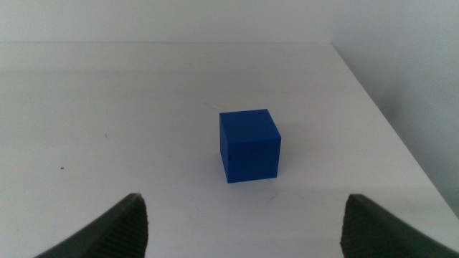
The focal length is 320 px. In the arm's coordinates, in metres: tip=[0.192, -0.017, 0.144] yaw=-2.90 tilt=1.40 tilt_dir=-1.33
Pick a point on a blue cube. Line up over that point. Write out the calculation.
Blue cube: at (248, 145)
Where the gripper would land: below the picture
Gap right in the picture ≈ 0.010 m
Gap up in the picture ≈ 0.156 m
Picture right, in the arm's axes = (cos(yaw), sin(yaw)) = (cos(-2.90), sin(-2.90)) = (-0.971, -0.239)
Picture up, in the arm's axes = (-sin(yaw), cos(yaw)) = (0.239, -0.971)
Move = gap right × picture right + gap up × picture up = 0.010 × (-0.971, -0.239) + 0.156 × (0.239, -0.971) = (0.028, -0.154) m
New position = tip + move = (0.192, -0.017) + (0.028, -0.154) = (0.220, -0.171) m
Distance to move = √(0.028² + (-0.154)²) = 0.157 m
Lined up before moving (within 0.02 m)? 0.157 ≥ 0.02, so no
